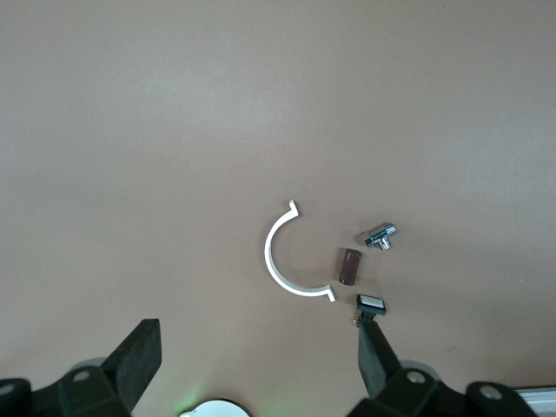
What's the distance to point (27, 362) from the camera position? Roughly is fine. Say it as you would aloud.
seven hundred forty-two millimetres
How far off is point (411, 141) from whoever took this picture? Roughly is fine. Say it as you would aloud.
five hundred eighty-one millimetres
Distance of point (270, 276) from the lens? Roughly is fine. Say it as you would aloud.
six hundred forty-eight millimetres
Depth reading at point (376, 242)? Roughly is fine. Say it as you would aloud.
six hundred one millimetres
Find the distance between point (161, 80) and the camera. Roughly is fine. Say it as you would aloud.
six hundred ten millimetres
